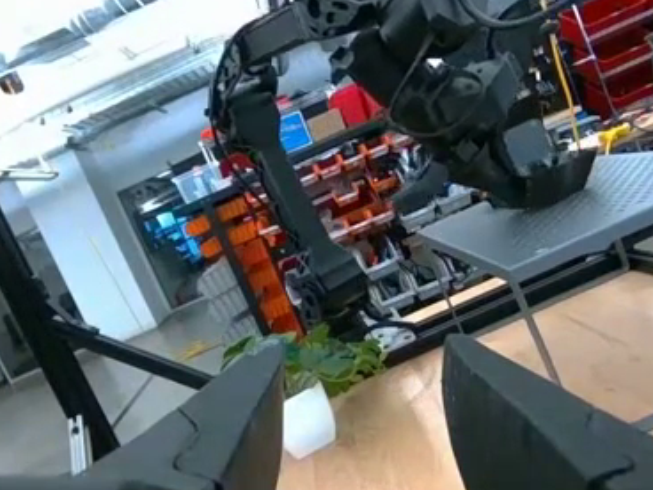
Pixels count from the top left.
Depth to the surface at (371, 268), please. I need it in m. Format: JSON -> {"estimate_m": 2.39}
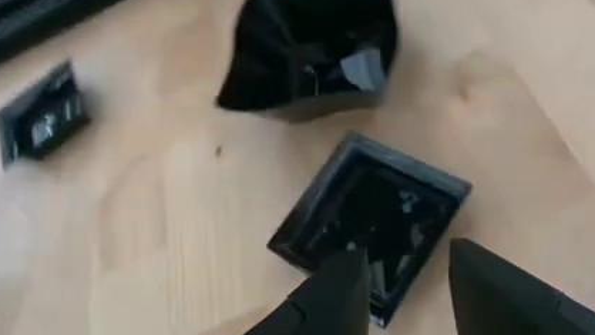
Depth to the surface at (476, 231), please. I need it in m. Format: JSON -> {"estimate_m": 0.17}
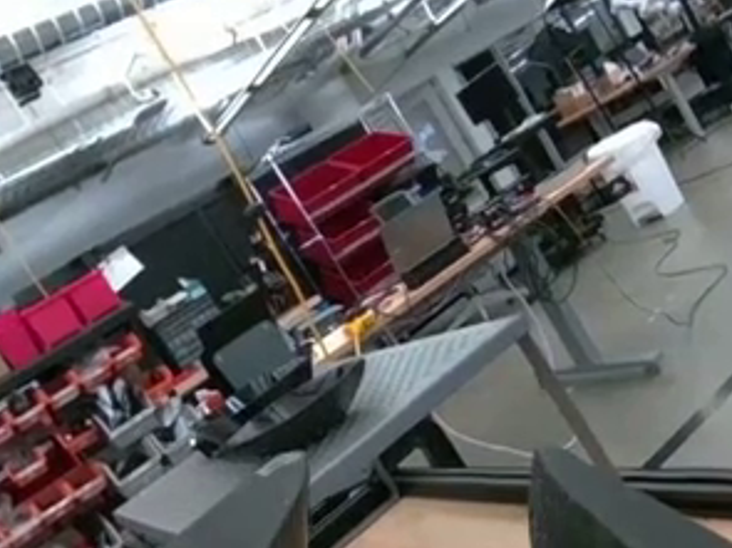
Depth to the surface at (388, 378), please. I need it in m. Format: JSON -> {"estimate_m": 0.53}
